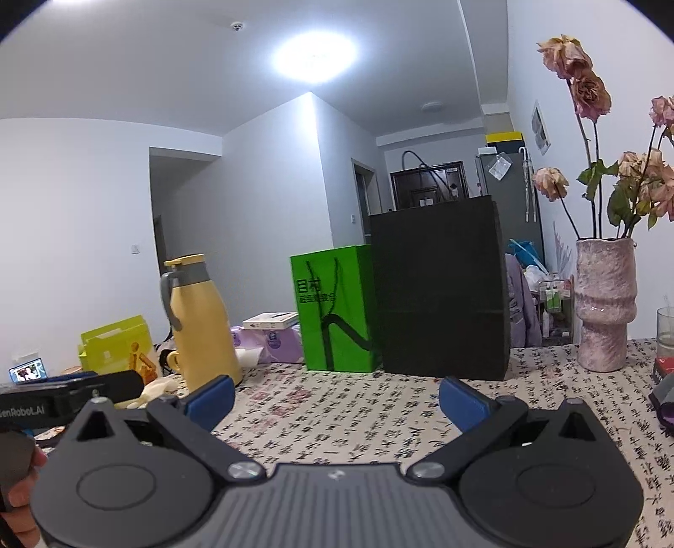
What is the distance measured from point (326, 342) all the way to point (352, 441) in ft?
1.036

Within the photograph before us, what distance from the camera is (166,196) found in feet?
12.945

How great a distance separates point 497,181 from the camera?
2.631m

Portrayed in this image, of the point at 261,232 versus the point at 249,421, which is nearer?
the point at 249,421

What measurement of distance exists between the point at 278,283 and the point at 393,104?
8.802ft

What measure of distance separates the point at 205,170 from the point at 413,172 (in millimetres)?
3150

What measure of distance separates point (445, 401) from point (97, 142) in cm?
339.1

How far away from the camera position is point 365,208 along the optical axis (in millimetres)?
4025

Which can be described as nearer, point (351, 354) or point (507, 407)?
point (507, 407)

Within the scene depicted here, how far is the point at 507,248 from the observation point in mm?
2583

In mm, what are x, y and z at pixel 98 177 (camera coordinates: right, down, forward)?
(-2209, -1172, 2076)

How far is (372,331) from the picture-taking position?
26.76 inches

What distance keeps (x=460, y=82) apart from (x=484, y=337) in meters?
3.570

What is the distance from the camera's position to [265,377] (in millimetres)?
724

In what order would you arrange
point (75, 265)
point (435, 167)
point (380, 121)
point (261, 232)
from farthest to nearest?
point (435, 167), point (380, 121), point (261, 232), point (75, 265)

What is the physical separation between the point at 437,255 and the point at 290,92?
10.374ft

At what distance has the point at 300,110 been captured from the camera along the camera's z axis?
2.885 meters

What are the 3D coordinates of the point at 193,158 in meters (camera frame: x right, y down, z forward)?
(-1.797, -1.816, 3.308)

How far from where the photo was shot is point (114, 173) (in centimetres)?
223.2

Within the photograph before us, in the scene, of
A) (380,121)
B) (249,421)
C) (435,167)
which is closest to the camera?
(249,421)

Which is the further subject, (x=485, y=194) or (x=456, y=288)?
(x=485, y=194)

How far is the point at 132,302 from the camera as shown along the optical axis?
8.119 feet

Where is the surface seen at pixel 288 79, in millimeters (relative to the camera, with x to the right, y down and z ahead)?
(-493, -2223, 2488)
